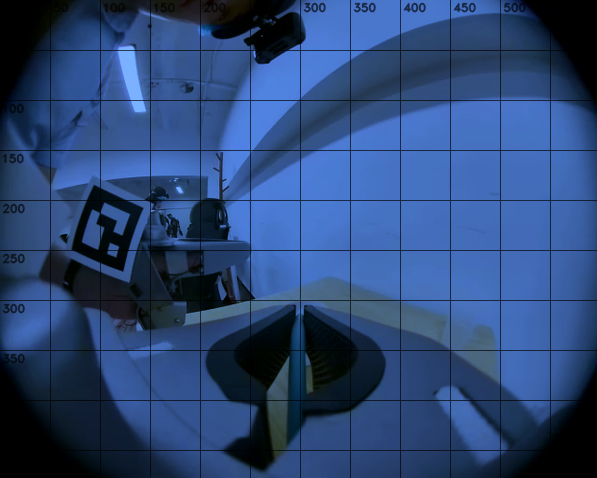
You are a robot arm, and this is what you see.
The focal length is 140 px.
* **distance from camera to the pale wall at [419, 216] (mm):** 313
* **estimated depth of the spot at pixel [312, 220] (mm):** 659
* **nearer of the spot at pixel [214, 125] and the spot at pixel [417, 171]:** spot at pixel [417, 171]
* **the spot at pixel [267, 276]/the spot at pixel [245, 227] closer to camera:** spot at pixel [267, 276]
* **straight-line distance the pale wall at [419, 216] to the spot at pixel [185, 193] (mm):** 7613
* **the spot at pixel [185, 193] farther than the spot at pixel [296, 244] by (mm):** 4435
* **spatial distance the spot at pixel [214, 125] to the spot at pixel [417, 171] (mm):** 3545
